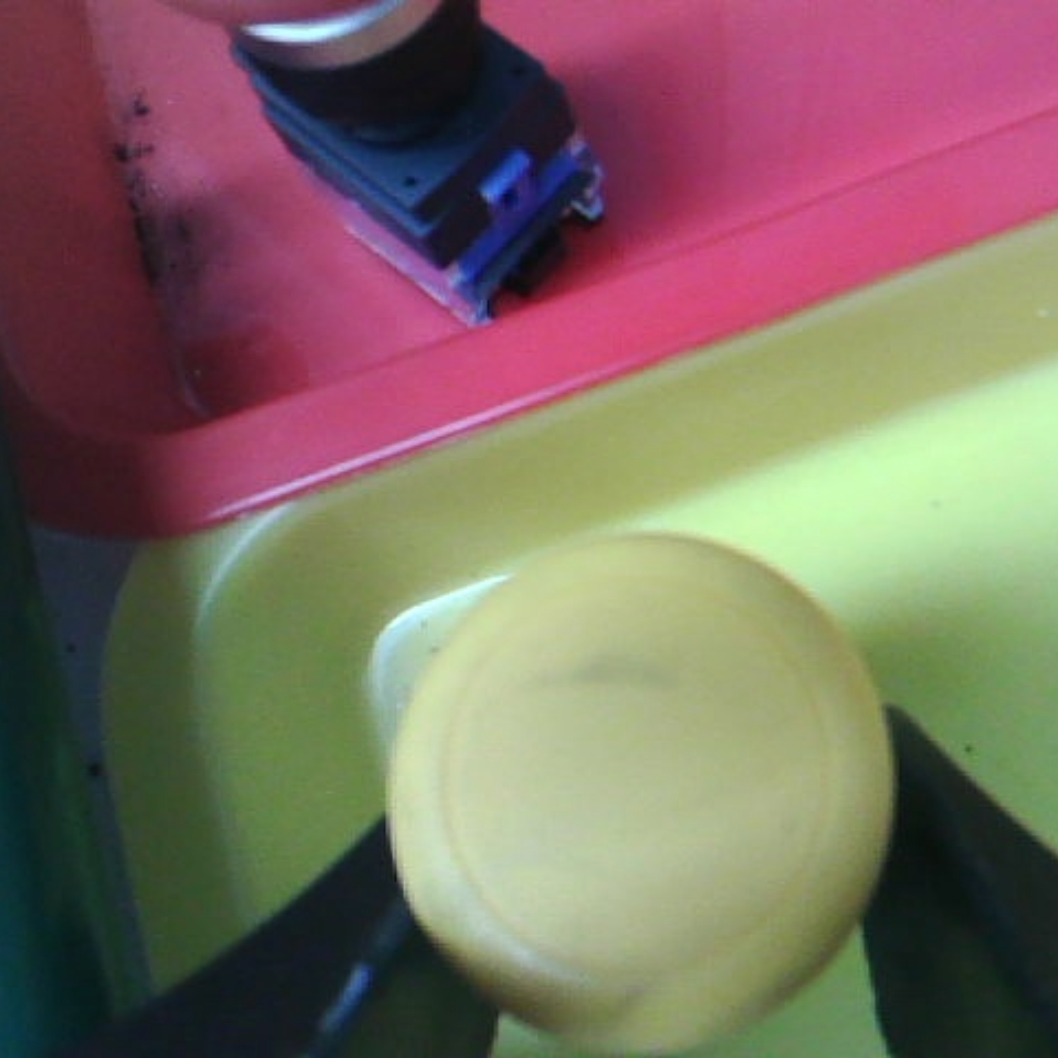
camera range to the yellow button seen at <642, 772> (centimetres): 7.7
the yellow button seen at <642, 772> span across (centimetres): 3.6
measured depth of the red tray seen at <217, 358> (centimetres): 18.2
